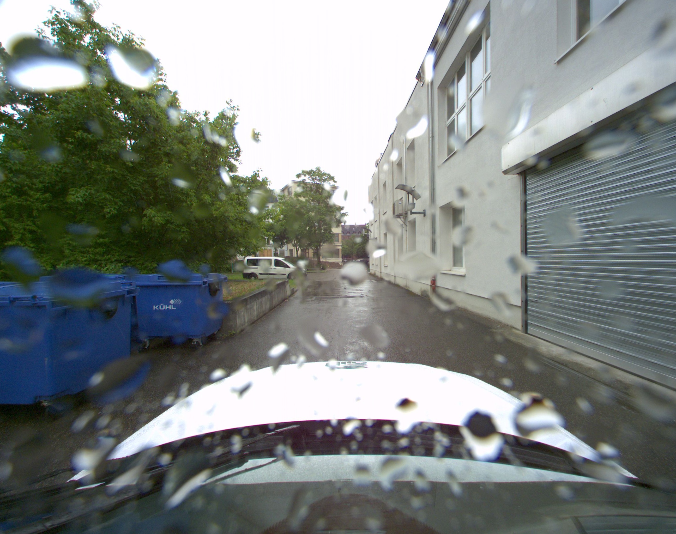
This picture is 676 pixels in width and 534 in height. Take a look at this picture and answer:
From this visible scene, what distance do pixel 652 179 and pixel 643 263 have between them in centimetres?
99

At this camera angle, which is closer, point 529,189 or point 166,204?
point 529,189

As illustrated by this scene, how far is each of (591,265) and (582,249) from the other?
0.91 ft

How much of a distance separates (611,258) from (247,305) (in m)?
6.46

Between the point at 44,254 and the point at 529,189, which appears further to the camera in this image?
the point at 44,254

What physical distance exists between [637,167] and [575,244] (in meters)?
1.22

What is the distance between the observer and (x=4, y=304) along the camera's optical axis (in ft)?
7.87

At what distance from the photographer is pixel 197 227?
7.78 m

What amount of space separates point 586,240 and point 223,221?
29.5 feet

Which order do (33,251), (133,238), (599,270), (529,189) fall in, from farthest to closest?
(133,238) → (33,251) → (529,189) → (599,270)

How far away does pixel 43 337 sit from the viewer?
8.03 ft

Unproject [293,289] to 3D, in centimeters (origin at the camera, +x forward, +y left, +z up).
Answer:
(1242, 242, -117)

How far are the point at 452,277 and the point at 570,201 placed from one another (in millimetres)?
4339

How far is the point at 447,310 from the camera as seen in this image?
7430 millimetres

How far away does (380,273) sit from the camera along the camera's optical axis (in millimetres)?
19610

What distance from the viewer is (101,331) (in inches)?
113

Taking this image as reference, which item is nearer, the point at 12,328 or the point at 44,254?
the point at 12,328

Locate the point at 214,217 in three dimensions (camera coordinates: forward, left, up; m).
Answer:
(8.10, 4.10, 1.53)

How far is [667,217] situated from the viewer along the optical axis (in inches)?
114

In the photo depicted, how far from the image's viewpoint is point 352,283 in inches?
646

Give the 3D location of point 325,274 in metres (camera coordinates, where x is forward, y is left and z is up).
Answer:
(25.01, 1.75, -0.92)

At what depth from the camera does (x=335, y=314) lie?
722 centimetres

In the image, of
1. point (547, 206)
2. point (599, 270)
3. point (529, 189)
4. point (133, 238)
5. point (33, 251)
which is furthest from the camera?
point (133, 238)
